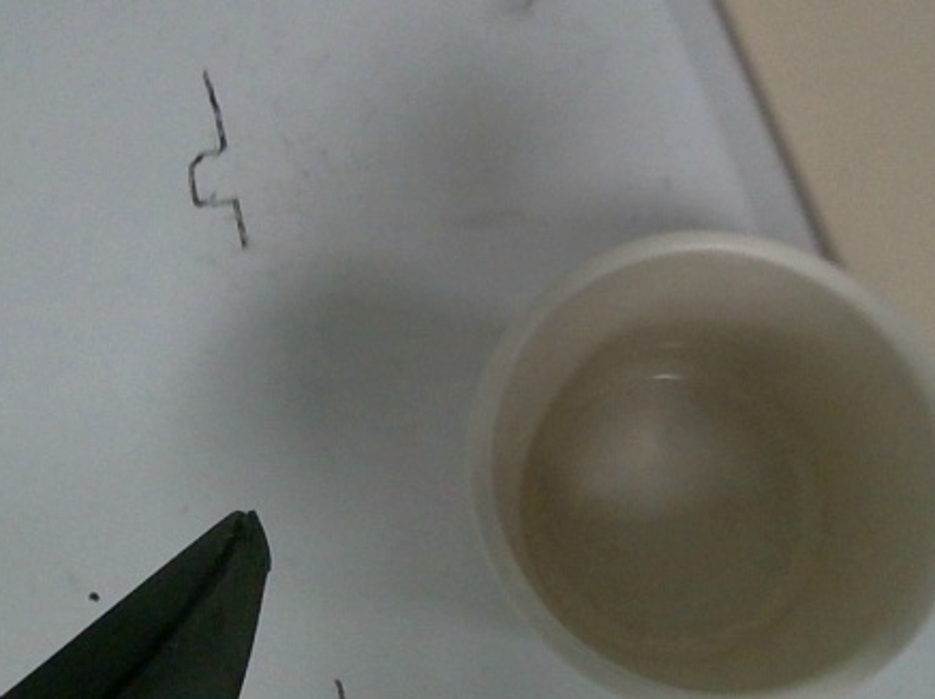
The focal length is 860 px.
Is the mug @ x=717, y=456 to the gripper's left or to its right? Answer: right
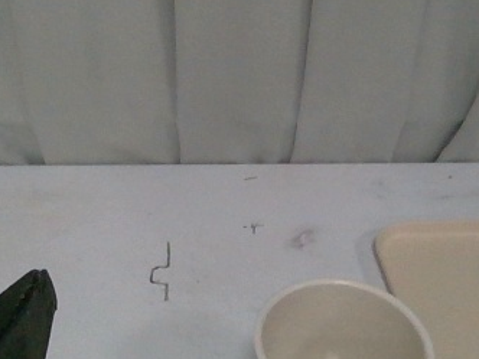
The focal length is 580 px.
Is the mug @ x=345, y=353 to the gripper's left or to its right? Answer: right
